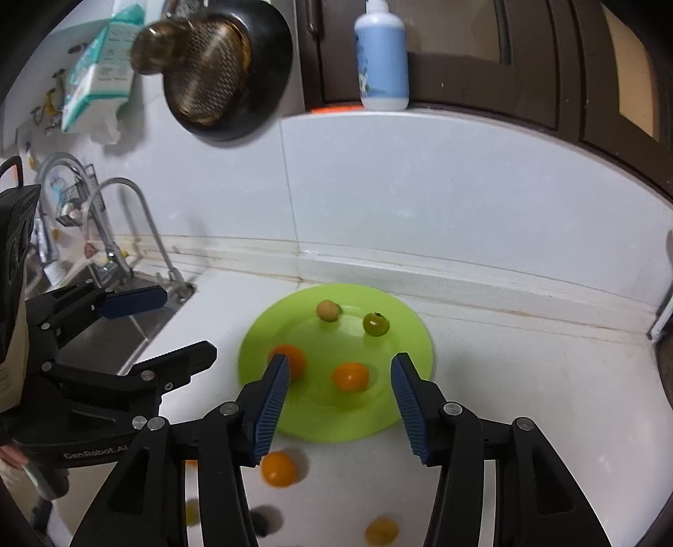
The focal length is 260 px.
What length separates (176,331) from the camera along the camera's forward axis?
33.9 cm

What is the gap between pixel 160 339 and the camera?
1.069 ft

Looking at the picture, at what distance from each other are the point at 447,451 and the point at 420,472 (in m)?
0.173

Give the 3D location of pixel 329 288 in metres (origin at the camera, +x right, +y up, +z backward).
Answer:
(-0.014, 0.002, -0.361)

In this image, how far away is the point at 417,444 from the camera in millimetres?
72

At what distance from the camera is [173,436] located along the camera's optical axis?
0.201 feet

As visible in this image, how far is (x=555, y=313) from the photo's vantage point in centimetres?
29.1

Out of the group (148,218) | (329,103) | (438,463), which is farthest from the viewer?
(148,218)

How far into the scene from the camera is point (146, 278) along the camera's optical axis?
1.588 feet

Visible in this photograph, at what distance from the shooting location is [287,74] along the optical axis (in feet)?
0.723

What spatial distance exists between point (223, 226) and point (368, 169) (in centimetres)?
26.9

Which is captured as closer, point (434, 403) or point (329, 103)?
point (434, 403)

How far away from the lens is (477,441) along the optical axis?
5.8 cm

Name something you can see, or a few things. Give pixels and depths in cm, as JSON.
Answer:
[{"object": "green plate", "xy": [414, 336], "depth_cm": 28.7}]

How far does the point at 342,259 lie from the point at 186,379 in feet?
0.947

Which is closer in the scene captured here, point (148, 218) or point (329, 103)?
point (329, 103)

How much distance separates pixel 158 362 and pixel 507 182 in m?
0.348

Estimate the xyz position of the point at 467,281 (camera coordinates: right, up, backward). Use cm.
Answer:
(17.2, 1.0, -31.9)
